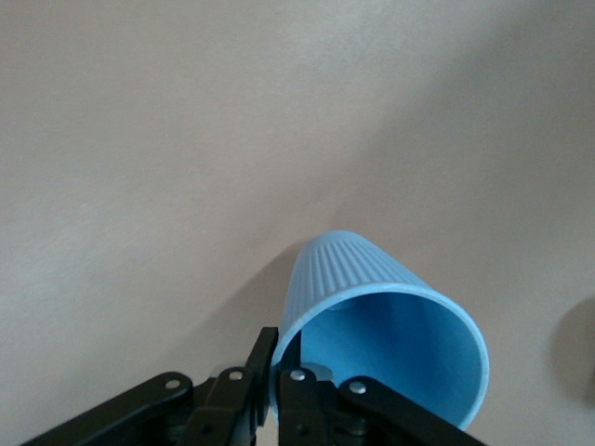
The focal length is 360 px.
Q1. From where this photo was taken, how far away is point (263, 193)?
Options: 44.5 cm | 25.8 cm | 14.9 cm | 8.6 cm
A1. 25.8 cm

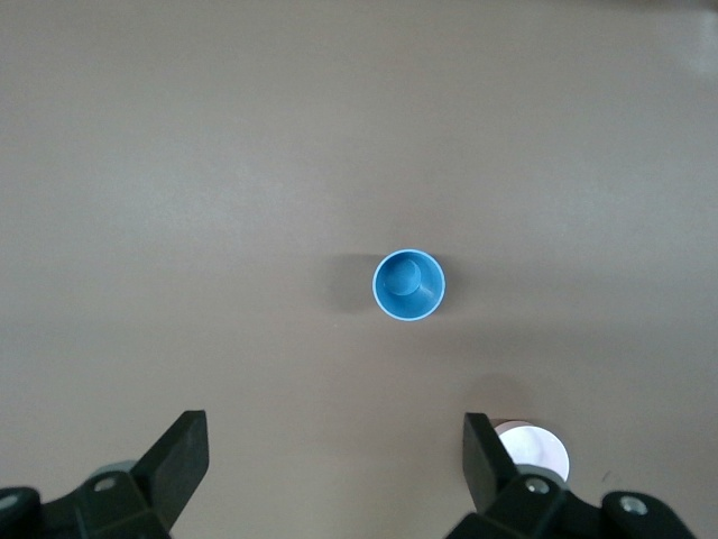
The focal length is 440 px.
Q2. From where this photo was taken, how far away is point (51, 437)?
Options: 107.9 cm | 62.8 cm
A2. 62.8 cm

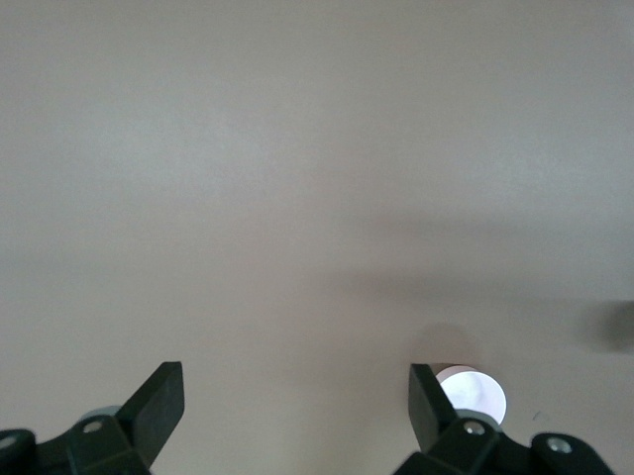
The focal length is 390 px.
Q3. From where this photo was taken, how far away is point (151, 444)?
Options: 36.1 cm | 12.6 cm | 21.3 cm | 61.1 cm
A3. 12.6 cm

